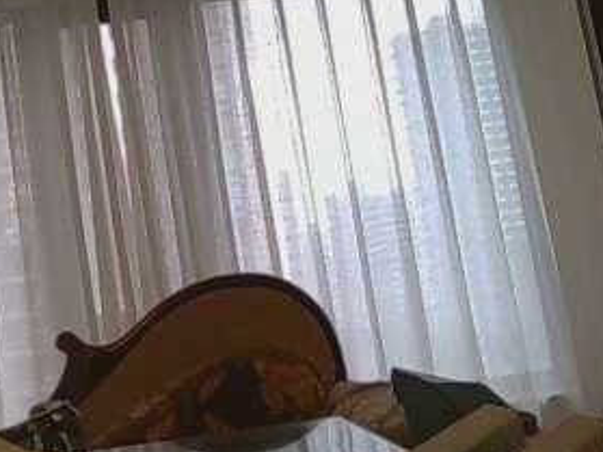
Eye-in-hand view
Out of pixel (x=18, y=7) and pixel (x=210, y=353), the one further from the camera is pixel (x=18, y=7).
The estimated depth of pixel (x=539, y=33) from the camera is 9 ft.
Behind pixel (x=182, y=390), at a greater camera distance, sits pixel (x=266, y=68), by 3 ft.
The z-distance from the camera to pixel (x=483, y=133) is 12 ft.
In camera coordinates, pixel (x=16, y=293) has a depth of 10 ft.
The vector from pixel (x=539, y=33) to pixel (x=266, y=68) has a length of 3 ft.
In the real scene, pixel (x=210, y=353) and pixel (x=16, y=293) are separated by 3 ft, point to point.
